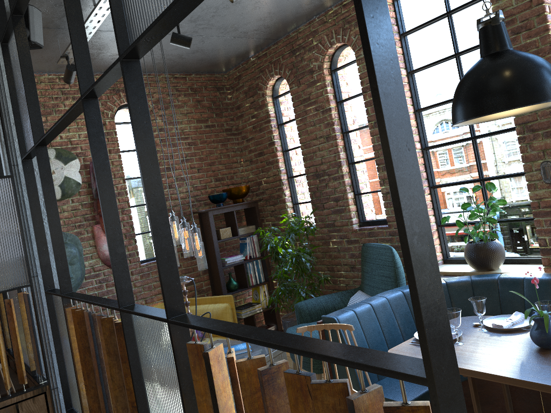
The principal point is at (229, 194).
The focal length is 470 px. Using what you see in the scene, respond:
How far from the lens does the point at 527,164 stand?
324 cm

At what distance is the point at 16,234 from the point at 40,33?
136cm

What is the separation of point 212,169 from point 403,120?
514cm

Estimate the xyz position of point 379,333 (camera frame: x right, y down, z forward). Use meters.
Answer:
(1.01, 0.94, 3.21)

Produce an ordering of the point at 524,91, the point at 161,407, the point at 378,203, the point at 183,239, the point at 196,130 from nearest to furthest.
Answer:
the point at 161,407 < the point at 524,91 < the point at 183,239 < the point at 378,203 < the point at 196,130

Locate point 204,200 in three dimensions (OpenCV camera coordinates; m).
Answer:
(-0.30, 0.07, 5.60)

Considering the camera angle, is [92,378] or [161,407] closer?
[161,407]

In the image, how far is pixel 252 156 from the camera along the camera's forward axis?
19.0ft

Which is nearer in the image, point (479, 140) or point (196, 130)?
point (479, 140)

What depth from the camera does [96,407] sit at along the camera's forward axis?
1.88m

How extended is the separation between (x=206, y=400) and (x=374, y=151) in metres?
3.74

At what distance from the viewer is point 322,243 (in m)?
5.01

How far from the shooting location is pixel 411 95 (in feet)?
13.7

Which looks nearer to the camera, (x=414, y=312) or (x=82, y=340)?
(x=414, y=312)

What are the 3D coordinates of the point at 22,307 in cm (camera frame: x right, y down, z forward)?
(-131, 72, 300)

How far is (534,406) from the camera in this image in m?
2.86

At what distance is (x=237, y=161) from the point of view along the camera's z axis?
233 inches

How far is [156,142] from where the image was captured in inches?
211

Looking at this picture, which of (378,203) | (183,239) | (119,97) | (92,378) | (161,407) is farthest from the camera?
(119,97)

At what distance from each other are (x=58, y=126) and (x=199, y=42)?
10.6 feet

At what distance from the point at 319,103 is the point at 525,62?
2.62 metres

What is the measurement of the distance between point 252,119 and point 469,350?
3.72 metres

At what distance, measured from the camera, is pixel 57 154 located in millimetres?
4618
